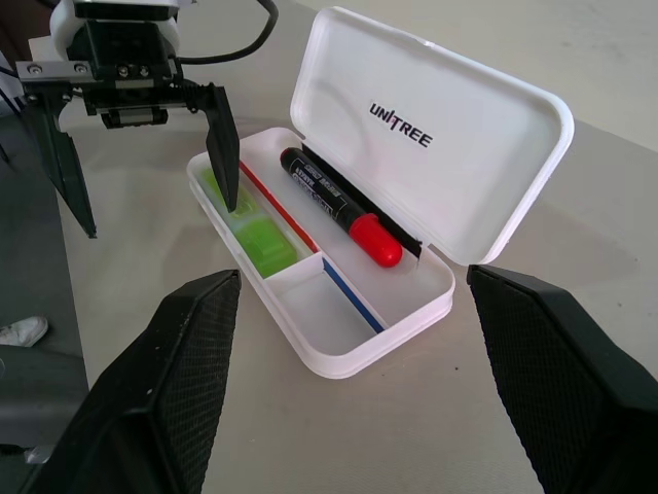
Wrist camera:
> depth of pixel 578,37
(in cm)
45.9 centimeters or so.
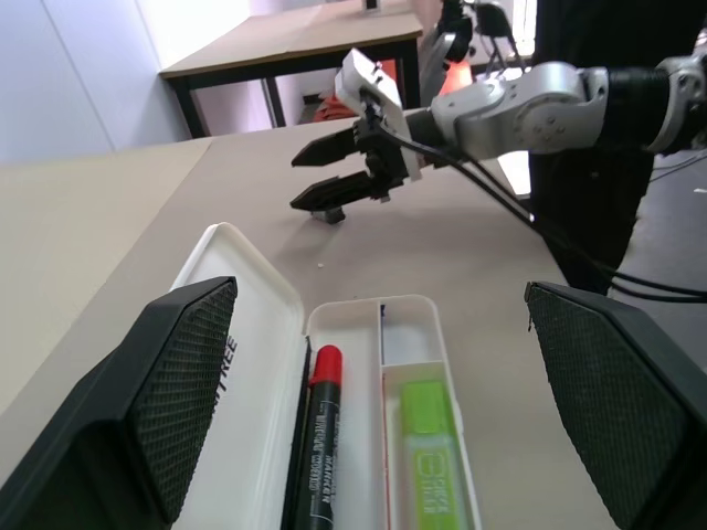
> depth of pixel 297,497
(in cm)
20.0 centimeters or so.
